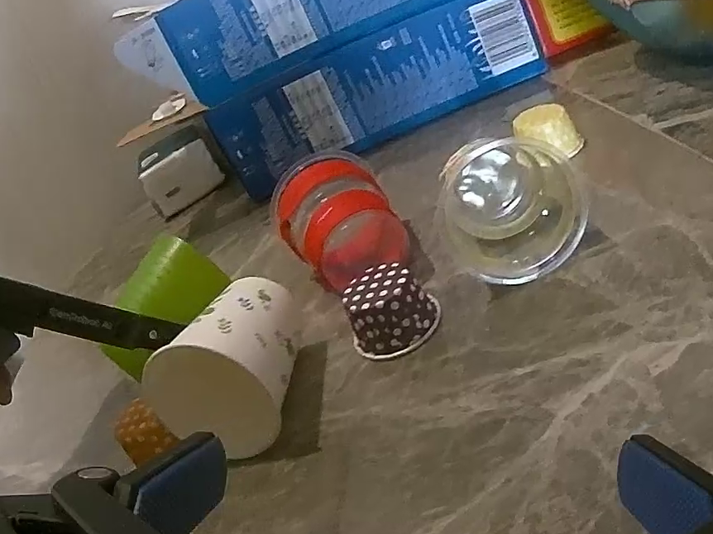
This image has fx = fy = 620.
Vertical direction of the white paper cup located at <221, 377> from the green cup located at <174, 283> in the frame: down
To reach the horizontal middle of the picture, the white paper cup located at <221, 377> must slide right.
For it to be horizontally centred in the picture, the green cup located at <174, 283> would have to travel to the right.
